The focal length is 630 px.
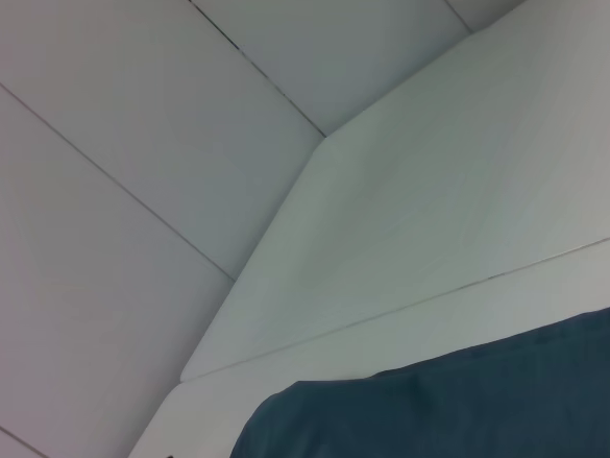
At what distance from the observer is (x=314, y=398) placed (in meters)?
0.587

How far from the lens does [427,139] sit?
838mm

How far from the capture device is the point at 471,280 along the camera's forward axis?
52.0 centimetres

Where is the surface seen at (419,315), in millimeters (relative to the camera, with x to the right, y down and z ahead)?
(99, 75, 543)

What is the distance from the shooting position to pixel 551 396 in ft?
1.214

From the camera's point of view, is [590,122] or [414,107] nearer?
[590,122]

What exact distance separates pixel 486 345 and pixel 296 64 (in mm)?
853

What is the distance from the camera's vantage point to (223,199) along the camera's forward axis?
3.777ft

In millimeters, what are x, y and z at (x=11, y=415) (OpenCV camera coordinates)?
(-389, 248, 856)

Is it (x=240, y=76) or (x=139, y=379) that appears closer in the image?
(x=139, y=379)

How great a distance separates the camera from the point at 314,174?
1188 millimetres

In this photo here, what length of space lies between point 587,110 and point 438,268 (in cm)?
19.5

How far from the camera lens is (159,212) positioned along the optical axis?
41.91 inches

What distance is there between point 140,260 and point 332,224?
33.3 centimetres

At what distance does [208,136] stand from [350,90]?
280mm

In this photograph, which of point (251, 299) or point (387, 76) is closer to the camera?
point (251, 299)

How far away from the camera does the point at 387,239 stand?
27.96 inches
